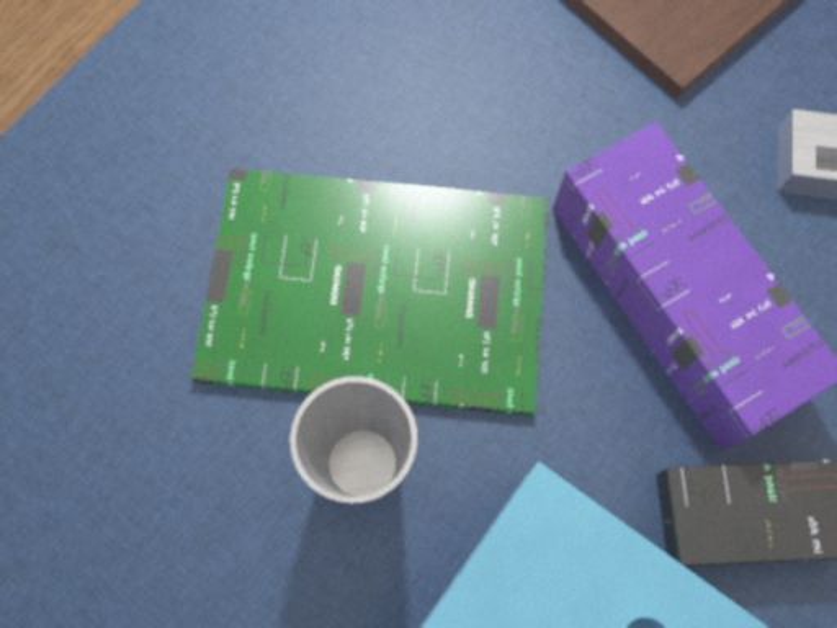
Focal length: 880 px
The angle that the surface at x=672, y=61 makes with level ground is 0 deg.
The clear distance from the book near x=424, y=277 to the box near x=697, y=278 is 0.5 centimetres.
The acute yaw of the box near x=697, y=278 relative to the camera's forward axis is 32 deg.
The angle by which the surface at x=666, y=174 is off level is 0 deg.
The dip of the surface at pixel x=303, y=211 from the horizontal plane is 0 deg.
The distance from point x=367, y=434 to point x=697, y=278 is 23.9 centimetres.
